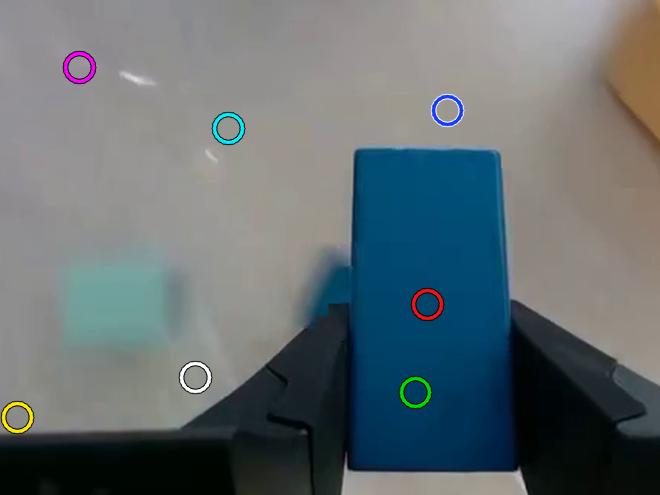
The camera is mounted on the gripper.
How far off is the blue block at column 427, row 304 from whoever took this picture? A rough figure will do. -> Around 9 centimeters.
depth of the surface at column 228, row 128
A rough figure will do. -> Approximately 21 centimeters.
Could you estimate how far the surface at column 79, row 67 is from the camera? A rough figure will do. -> The surface at column 79, row 67 sits about 22 centimeters away.
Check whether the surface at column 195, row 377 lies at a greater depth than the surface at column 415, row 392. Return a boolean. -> true
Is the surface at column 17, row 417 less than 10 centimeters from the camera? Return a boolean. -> false
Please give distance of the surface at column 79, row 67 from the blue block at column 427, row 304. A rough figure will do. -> It's about 20 centimeters.
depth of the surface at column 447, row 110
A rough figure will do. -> 21 centimeters, roughly.
